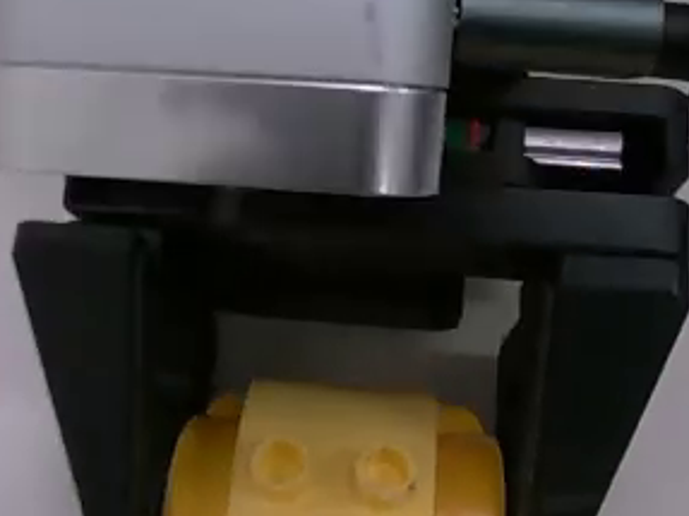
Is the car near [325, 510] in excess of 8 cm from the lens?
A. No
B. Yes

B.

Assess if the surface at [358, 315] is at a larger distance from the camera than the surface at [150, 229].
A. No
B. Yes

B.

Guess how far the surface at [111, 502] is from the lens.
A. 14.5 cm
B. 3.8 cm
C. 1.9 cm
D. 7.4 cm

A.

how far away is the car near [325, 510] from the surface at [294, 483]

0.7 cm

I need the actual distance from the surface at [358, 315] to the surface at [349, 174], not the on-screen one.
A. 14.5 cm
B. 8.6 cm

B.

